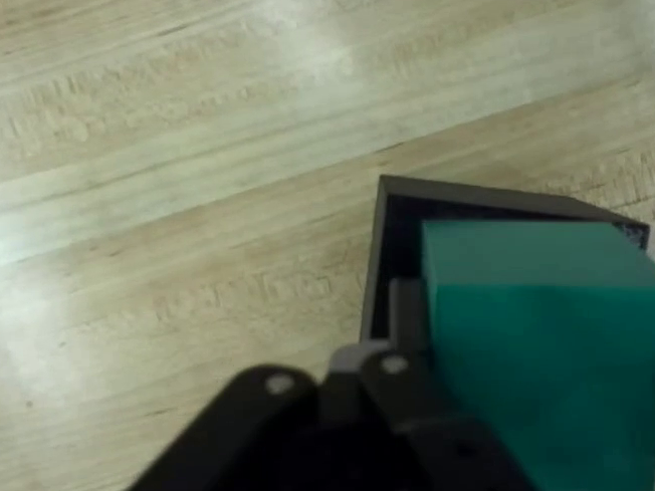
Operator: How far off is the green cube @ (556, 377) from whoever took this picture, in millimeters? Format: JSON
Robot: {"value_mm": 137}
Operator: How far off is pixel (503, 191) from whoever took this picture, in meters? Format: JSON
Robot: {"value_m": 0.233}
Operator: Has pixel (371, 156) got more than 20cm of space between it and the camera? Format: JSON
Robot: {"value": true}
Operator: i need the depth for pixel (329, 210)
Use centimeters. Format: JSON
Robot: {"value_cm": 24.9}
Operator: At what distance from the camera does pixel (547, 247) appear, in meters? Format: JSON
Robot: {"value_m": 0.161}
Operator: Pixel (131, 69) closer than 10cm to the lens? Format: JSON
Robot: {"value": false}
